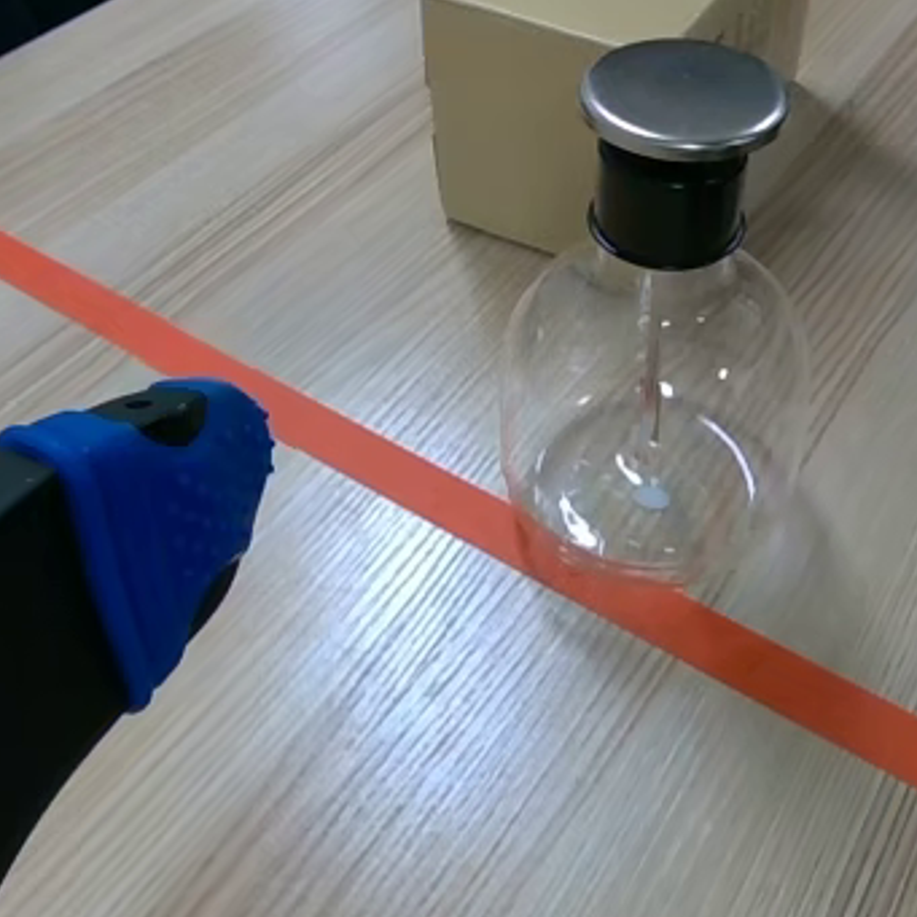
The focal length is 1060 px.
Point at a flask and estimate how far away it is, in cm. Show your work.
Position in the image: (654, 359)
Edges: (514, 311), (791, 311)
Apparent span = 791 - 514 = 277 px
True span ≈ 7.9 cm
Depth = focal length × true span / apparent span = 1060 × 7.9 / 277 = 30.2 cm
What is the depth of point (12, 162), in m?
0.485
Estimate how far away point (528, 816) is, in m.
0.284
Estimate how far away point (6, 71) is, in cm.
53.8
